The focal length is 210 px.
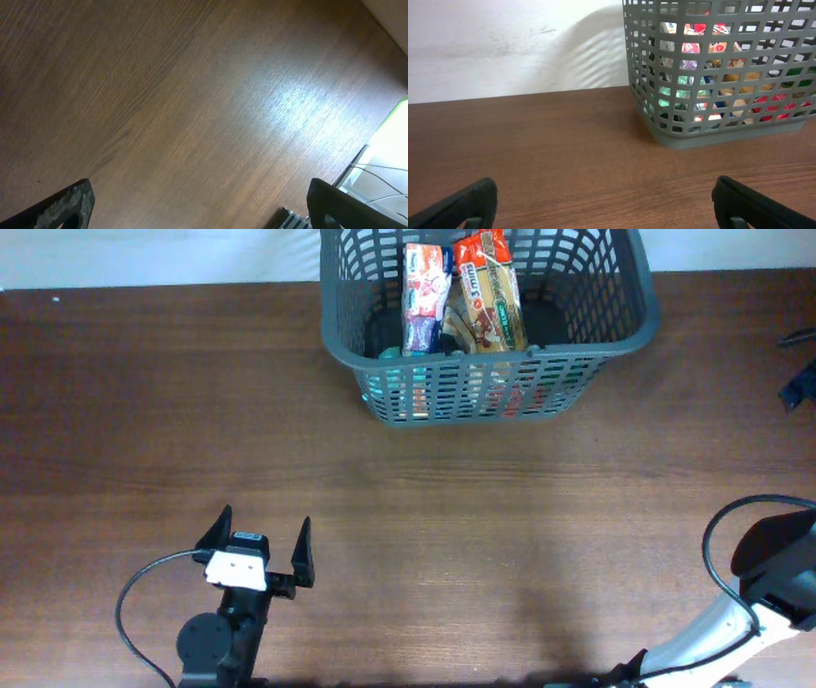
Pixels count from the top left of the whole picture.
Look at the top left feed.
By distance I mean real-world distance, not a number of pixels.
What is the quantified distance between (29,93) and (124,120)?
0.422 feet

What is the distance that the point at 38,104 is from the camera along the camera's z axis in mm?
283

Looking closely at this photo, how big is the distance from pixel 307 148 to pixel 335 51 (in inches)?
6.85

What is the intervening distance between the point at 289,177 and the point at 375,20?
0.30 metres

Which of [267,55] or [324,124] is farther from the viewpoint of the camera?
[324,124]

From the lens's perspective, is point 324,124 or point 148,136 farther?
point 324,124

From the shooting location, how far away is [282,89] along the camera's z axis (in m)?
0.34

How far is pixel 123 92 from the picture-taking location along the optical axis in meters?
0.30

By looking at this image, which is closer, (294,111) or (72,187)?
(72,187)

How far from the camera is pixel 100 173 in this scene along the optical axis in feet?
1.05

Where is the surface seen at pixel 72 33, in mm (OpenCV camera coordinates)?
(-171, -107, 271)

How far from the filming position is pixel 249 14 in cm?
30.6

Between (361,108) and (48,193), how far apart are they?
54.5 cm

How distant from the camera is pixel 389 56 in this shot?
0.36 m

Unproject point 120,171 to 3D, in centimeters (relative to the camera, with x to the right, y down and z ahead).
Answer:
(-12.8, 9.1, 32.4)

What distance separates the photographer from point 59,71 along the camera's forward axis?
0.28 m

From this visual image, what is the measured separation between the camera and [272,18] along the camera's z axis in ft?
1.03
